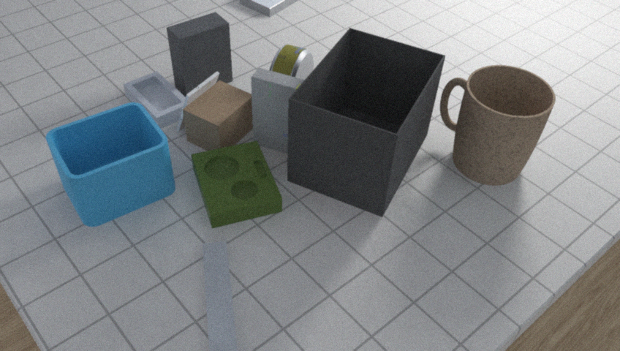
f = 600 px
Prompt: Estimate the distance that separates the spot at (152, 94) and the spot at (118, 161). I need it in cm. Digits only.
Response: 20.9

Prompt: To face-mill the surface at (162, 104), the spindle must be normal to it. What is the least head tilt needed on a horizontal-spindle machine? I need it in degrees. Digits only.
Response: 90

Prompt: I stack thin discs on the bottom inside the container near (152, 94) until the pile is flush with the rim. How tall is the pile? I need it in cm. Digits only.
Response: 1.2

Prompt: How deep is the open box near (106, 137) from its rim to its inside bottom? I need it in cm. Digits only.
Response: 6.9

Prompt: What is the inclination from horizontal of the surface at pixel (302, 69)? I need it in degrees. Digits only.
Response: 89

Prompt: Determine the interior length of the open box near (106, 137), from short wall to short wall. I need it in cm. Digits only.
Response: 9.9

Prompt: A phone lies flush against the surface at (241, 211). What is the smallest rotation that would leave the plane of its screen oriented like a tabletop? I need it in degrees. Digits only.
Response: 90

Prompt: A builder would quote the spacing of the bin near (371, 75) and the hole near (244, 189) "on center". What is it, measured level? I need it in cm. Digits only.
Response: 15.9

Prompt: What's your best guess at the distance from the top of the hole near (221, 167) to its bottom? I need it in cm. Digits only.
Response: 0.5

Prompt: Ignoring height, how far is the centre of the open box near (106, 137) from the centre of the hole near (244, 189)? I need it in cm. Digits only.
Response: 14.7

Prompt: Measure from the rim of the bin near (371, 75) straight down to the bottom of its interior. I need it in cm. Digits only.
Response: 11.9

